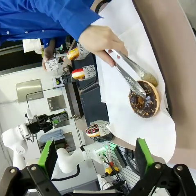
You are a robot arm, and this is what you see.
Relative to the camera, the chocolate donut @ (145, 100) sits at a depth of 34.2 cm.
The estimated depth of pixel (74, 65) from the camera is 80.5 cm.
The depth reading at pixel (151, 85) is 31.9 cm.
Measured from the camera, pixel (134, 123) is 43.4 cm away.
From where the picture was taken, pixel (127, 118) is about 46.4 cm away.
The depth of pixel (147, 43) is 33.1 cm.
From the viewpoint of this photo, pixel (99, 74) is 53.9 cm away.
